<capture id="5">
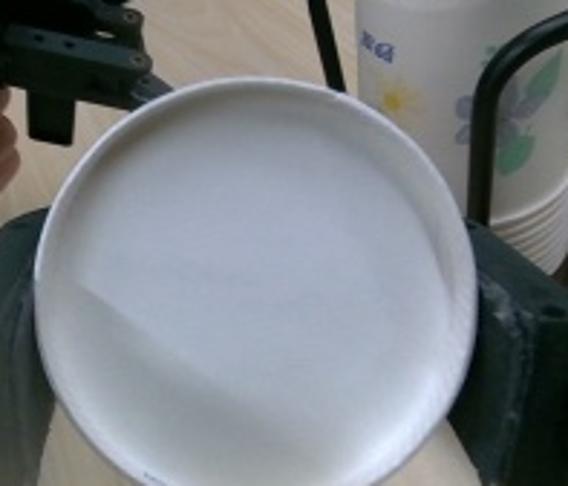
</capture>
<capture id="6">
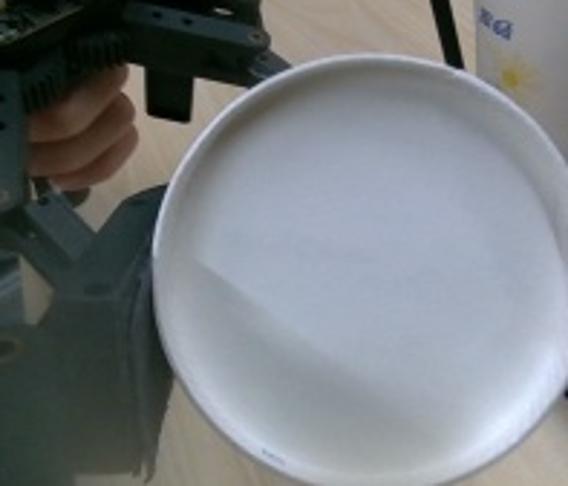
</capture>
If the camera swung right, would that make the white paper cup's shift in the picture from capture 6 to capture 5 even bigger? yes
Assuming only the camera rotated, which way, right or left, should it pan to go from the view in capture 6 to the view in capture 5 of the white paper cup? right
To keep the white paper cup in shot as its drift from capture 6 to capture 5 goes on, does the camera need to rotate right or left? left
